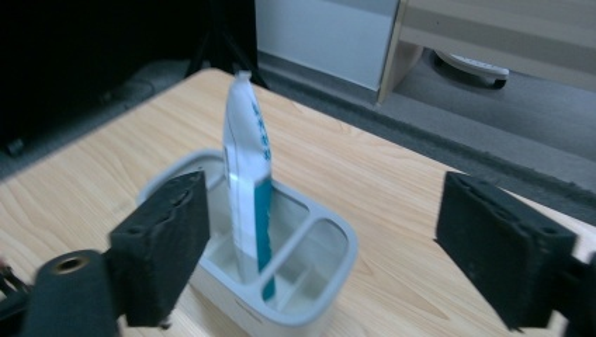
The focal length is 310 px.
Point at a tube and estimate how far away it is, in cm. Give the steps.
Location: (249, 160)
Edge pixels: (227, 178), (271, 174)
Span in the image = √((271 − 227)² + (178 − 174)²) = 44 px
Real span ≈ 3.2 cm
Distance = focal length × real span ÷ span in the image = 310 × 3.2 ÷ 44 = 22.5 cm
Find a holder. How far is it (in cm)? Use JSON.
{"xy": [324, 304], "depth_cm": 16.3}
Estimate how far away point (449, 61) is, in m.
1.63
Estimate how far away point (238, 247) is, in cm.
22.9
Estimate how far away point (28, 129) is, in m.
1.25
